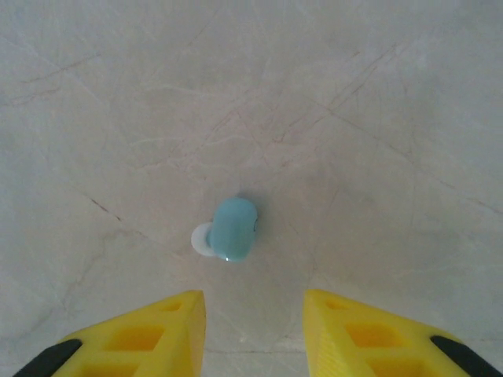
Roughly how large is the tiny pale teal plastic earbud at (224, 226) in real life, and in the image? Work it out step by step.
Actual size ≈ 2.0 cm
Edges: (218, 257), (231, 198)
Apparent size = √((231 − 218)² + (257 − 198)²) = 60 px
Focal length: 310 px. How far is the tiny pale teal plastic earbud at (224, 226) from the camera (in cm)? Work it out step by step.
Distance from the camera = focal length × actual size ÷ apparent size = 310 × 2.0 ÷ 60 = 10.3 cm
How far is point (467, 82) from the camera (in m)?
0.079
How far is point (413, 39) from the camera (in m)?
0.081
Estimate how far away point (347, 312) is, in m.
0.073
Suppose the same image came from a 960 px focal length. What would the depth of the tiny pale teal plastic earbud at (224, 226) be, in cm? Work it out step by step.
Distance from the camera = focal length × actual size ÷ apparent size = 960 × 2.0 ÷ 60 = 32.0 cm
